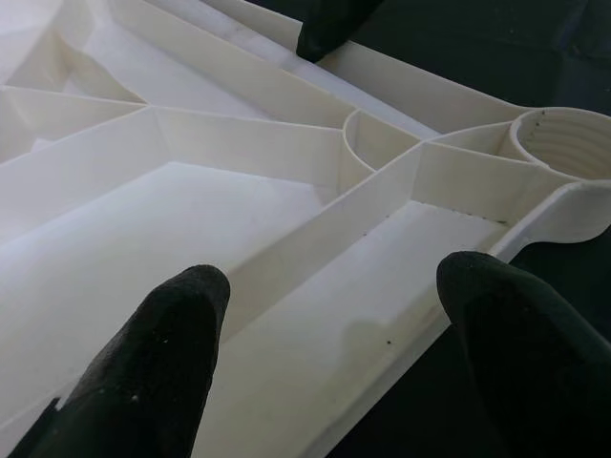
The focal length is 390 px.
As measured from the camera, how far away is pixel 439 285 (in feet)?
0.34

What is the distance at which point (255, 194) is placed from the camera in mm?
207

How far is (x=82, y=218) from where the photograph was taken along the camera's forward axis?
0.20 m

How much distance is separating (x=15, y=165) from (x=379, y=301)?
6.63 inches

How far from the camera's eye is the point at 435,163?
0.572 feet

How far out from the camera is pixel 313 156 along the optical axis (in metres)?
0.20

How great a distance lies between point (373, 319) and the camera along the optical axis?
0.14m

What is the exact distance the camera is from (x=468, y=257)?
0.307 feet

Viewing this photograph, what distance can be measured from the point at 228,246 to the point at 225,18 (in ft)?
0.71

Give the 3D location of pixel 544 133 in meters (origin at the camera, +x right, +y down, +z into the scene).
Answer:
(0.116, -0.047, 0.190)

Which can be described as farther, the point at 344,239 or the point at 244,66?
the point at 244,66

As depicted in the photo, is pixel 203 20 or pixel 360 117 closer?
pixel 360 117

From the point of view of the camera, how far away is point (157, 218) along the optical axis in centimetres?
19.7

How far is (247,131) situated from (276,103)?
0.190 ft

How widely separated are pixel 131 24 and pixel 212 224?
0.821 feet

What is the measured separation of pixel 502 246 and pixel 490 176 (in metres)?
0.04

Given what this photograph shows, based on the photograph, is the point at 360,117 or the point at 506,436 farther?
the point at 360,117

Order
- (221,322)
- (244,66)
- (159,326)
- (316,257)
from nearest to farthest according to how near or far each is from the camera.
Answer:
(159,326) < (221,322) < (316,257) < (244,66)

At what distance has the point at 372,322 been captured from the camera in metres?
0.14

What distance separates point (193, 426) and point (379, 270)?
4.02 inches

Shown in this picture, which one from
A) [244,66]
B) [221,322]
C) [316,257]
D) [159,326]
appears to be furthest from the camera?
[244,66]

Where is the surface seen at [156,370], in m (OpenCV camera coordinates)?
(-0.025, 0.023, 0.063)

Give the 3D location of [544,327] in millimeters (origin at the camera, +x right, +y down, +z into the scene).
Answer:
(40, 17, 65)
